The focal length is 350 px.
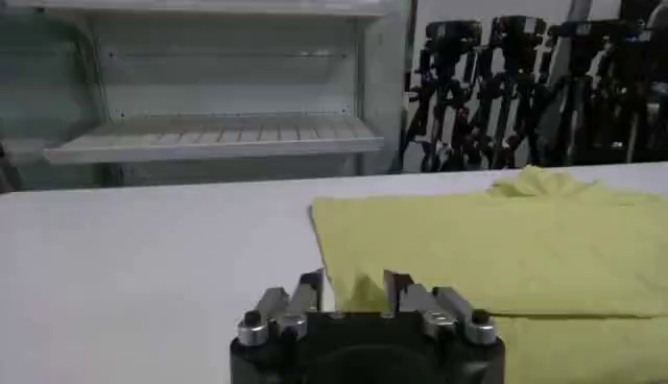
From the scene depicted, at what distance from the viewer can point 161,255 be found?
353 mm

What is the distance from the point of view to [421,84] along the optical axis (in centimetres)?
124.4

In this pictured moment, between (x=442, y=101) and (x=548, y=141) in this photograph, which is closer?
(x=442, y=101)

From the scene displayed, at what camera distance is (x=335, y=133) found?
1.083 m

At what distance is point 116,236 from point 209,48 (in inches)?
39.08

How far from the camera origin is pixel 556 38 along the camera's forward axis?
131.1 cm

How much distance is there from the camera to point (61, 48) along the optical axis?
3.435 feet

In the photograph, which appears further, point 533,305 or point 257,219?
point 257,219

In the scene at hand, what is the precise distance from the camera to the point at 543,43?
137.4 centimetres

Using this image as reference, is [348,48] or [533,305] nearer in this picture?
[533,305]

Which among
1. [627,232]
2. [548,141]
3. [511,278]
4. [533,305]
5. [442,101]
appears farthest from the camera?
[548,141]

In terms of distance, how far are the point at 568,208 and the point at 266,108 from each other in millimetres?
1070

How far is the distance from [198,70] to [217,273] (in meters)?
1.081

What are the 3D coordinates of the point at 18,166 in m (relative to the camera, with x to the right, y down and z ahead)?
(-0.754, -0.071, 0.814)

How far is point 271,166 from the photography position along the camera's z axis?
135.8 centimetres

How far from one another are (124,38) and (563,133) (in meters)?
1.583

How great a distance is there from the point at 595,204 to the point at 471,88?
632 millimetres

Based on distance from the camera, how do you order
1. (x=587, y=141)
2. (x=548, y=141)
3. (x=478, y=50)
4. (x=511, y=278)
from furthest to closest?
(x=548, y=141) → (x=587, y=141) → (x=478, y=50) → (x=511, y=278)

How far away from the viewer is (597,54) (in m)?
1.213

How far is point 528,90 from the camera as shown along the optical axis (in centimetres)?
131.8

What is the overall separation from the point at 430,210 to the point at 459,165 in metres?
0.735

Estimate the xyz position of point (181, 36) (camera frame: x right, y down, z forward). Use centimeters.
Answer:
(-52.0, -54.2, 115.5)

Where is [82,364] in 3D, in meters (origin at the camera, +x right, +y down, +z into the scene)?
(-0.172, 0.115, 0.234)
